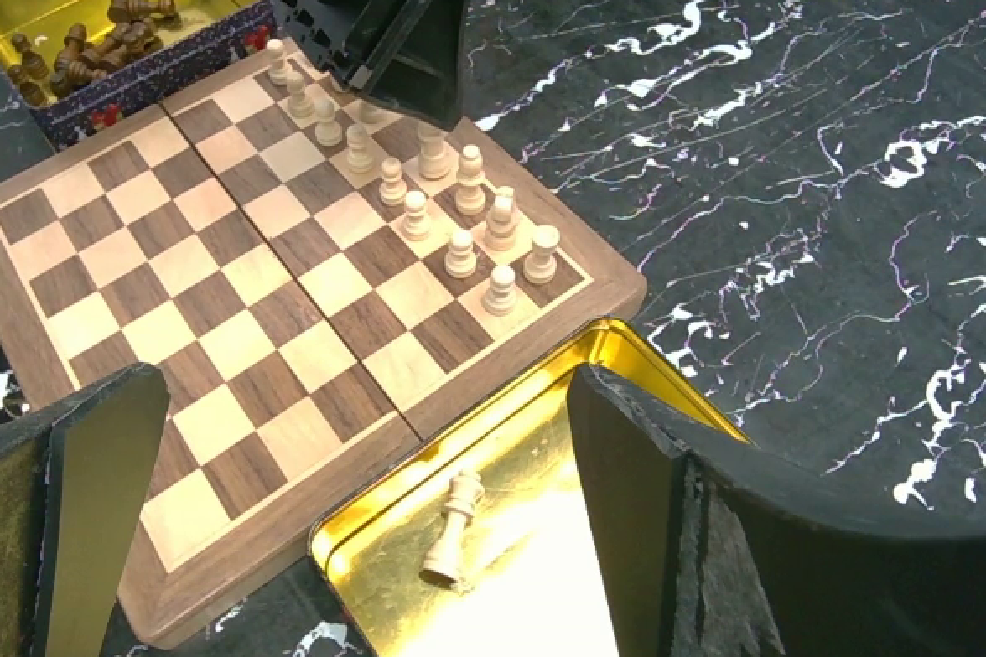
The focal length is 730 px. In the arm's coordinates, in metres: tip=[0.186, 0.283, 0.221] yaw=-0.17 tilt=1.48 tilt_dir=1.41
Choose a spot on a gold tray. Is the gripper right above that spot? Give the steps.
Gold tray: at (510, 631)
Where the gripper would land: (422, 598)
Offset right in the picture: about 0.036 m
Offset up in the picture: about -0.015 m
Picture right, in the arm's axes = (cos(yaw), sin(yaw)) = (cos(-0.17), sin(-0.17)) = (0.986, -0.169)
Picture up, in the arm's axes = (-sin(yaw), cos(yaw)) = (0.169, 0.986)
Move = offset right * picture right + offset up * picture up = 0.036 * (0.986, -0.169) + (-0.015) * (0.169, 0.986) = (0.033, -0.021) m
Goal = tip + move = (0.186, 0.283) + (0.033, -0.021) = (0.219, 0.262) m
Distance to move = sqrt(0.033^2 + (-0.021)^2) = 0.039 m
Lined up (within 0.02 m)? 0.039 >= 0.02, so no
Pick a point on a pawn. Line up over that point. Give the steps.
Pawn: at (500, 299)
Where the gripper would land: (422, 598)
Offset right in the picture: about 0.044 m
Offset up in the picture: about 0.128 m
Picture right, in the arm's axes = (cos(yaw), sin(yaw)) = (cos(-0.17), sin(-0.17)) = (0.986, -0.169)
Picture up, in the arm's axes = (-sin(yaw), cos(yaw)) = (0.169, 0.986)
Move = offset right * picture right + offset up * picture up = 0.044 * (0.986, -0.169) + 0.128 * (0.169, 0.986) = (0.065, 0.119) m
Goal = tip + move = (0.186, 0.283) + (0.065, 0.119) = (0.251, 0.402) m
Distance to move = sqrt(0.065^2 + 0.119^2) = 0.136 m
Lined up to begin with (within 0.02 m)? 0.136 >= 0.02, so no
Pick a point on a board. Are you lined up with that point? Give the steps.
Board: at (188, 248)
Where the gripper would land: (422, 598)
Offset right in the picture: about -0.121 m
Offset up in the picture: about 0.178 m
Picture right, in the arm's axes = (cos(yaw), sin(yaw)) = (cos(-0.17), sin(-0.17)) = (0.986, -0.169)
Picture up, in the arm's axes = (-sin(yaw), cos(yaw)) = (0.169, 0.986)
Move = offset right * picture right + offset up * picture up = -0.121 * (0.986, -0.169) + 0.178 * (0.169, 0.986) = (-0.089, 0.196) m
Goal = tip + move = (0.186, 0.283) + (-0.089, 0.196) = (0.097, 0.479) m
Distance to move = sqrt((-0.089)^2 + 0.196^2) = 0.215 m
Lined up (within 0.02 m)? 0.215 >= 0.02, so no
